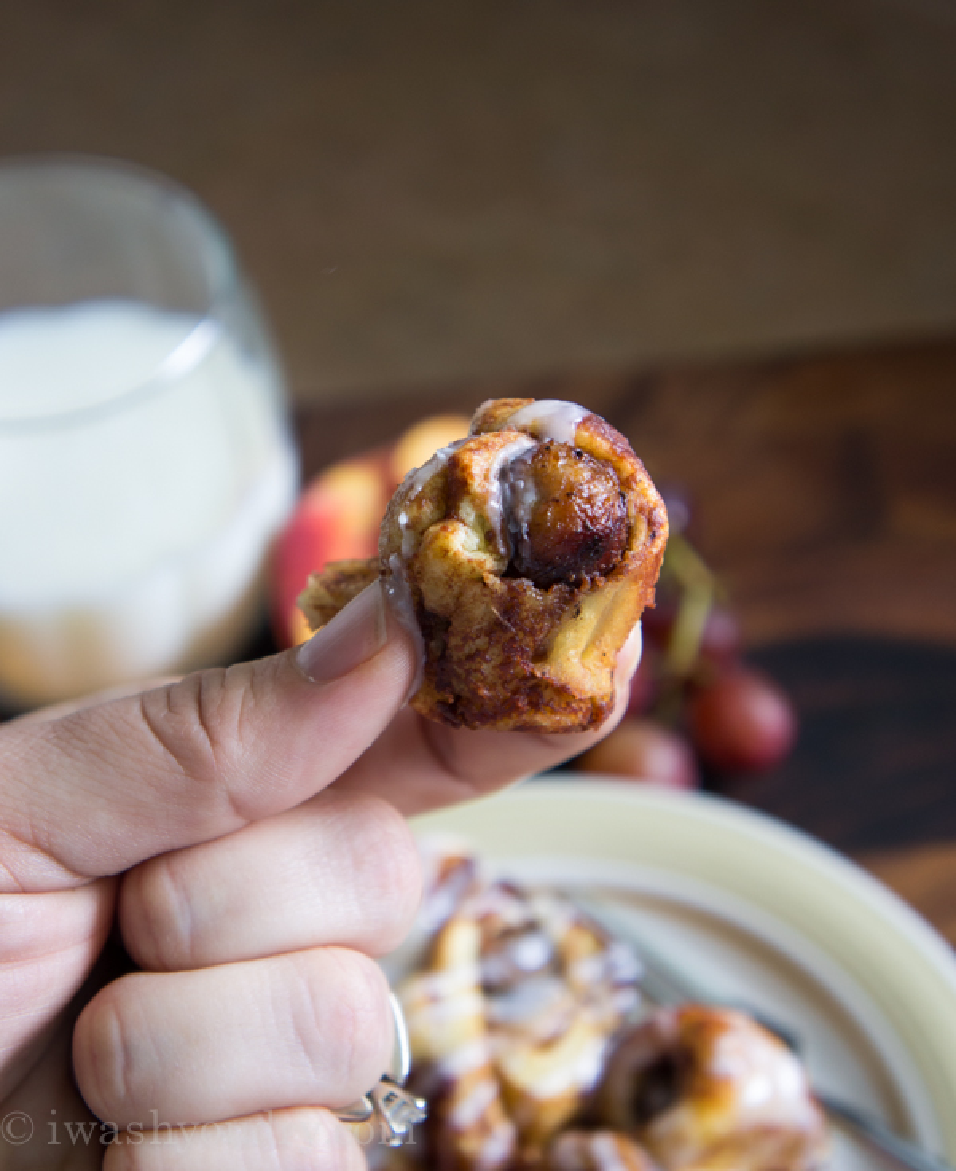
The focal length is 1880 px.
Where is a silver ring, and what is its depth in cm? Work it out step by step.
Pixel: (391, 1092)
Edge pixels: (384, 1143), (394, 993)
Span in pixels = sqrt((394 - 384)**2 + (1143 - 993)**2) = 150 px
Actual span ~ 1.9 cm
Depth = focal length * actual span / span in pixels = 1880 * 1.9 / 150 = 23.8 cm
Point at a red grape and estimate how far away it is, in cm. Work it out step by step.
Pixel: (644, 754)
Edge pixels: (585, 752), (695, 763)
Span in pixels = sqrt((695 - 585)**2 + (763 - 752)**2) = 111 px
Actual span ~ 2.0 cm
Depth = focal length * actual span / span in pixels = 1880 * 2.0 / 111 = 33.9 cm
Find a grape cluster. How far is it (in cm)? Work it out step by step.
Pixel: (695, 687)
Edge pixels: (679, 499), (695, 786)
Span in pixels = sqrt((695 - 679)**2 + (786 - 499)**2) = 287 px
Actual span ~ 5.2 cm
Depth = focal length * actual span / span in pixels = 1880 * 5.2 / 287 = 34.1 cm
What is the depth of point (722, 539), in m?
0.376
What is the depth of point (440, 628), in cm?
20.1
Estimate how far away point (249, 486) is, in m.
0.349
